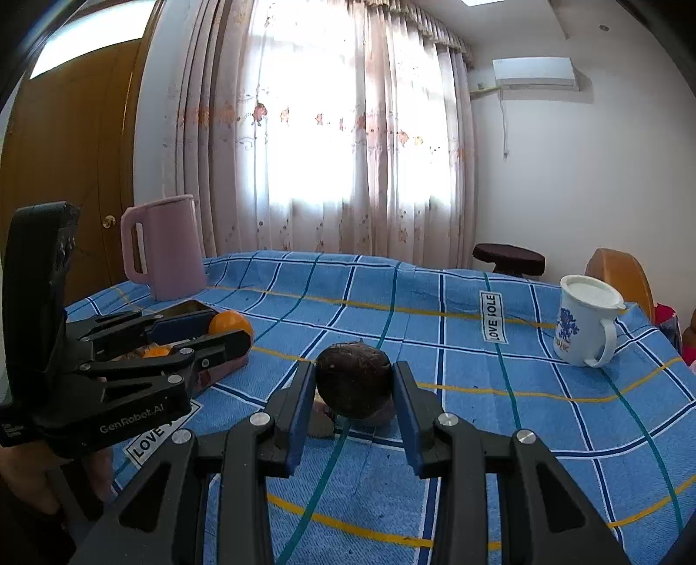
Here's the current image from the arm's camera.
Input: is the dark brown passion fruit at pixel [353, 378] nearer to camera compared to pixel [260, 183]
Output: Yep.
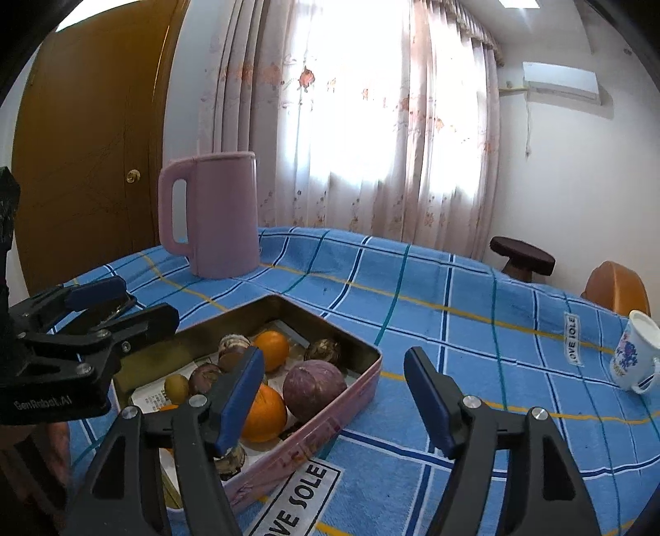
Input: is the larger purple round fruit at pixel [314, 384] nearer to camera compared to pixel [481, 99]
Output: Yep.
